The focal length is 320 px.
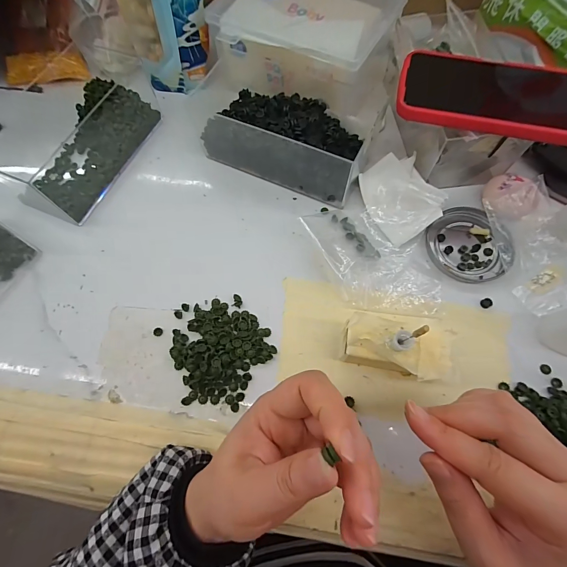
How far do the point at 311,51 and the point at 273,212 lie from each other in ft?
0.51

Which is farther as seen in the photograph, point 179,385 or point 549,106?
point 549,106

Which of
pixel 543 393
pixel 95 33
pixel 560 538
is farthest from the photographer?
pixel 95 33

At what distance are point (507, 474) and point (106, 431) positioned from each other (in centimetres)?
27.3

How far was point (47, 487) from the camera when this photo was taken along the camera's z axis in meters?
0.25

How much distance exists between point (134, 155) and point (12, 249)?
159 millimetres

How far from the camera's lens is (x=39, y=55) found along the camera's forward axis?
414 mm

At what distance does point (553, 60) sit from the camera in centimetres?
35.4

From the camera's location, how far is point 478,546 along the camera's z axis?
16.1 centimetres

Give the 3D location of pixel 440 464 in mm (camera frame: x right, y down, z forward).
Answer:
(80, 93, 165)

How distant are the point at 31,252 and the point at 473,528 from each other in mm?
415

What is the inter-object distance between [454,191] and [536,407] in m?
0.22

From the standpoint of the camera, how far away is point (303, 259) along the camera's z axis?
321mm

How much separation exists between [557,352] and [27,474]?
1.458 feet

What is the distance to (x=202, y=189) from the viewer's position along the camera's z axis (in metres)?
0.35

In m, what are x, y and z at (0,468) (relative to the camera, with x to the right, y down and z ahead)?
(-0.224, 0.147, 0.256)

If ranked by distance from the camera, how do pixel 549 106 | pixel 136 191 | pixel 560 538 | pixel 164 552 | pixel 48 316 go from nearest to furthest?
pixel 560 538 < pixel 164 552 < pixel 48 316 < pixel 136 191 < pixel 549 106

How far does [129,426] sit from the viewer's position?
264 mm

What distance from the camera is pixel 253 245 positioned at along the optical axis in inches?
12.99

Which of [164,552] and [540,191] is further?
[540,191]

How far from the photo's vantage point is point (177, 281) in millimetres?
314

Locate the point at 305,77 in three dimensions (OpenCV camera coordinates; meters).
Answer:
(0.023, -0.219, 0.342)

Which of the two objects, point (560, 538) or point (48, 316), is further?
point (48, 316)
